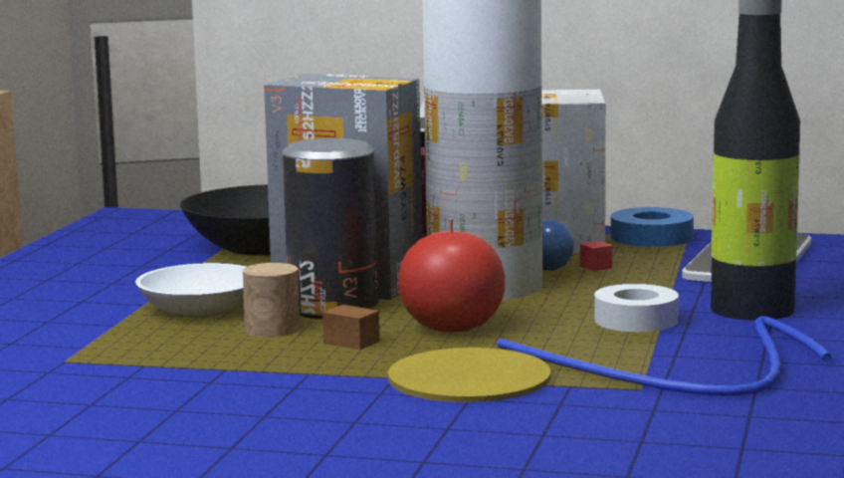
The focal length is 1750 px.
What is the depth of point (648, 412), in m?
1.043
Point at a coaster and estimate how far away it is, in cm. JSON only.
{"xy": [469, 374], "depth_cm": 110.7}
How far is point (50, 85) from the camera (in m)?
5.199
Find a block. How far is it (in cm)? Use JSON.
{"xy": [350, 327], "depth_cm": 118.0}
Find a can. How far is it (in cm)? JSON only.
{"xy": [331, 223], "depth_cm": 123.5}
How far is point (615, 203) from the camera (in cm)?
181.7
